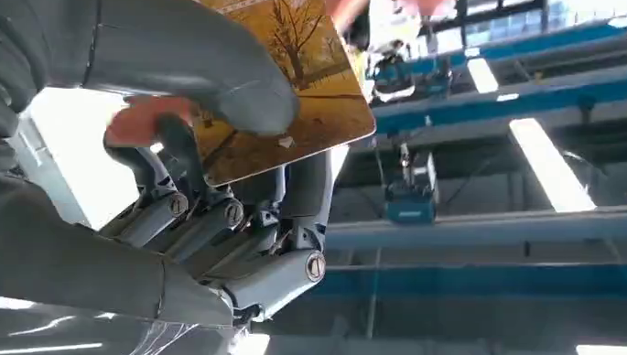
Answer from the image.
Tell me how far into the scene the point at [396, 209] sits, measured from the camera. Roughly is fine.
2.3 m
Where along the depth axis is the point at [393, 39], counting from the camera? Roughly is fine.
1.9 m
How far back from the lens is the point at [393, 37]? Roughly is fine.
1.9 m
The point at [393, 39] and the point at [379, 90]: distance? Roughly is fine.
0.3 m
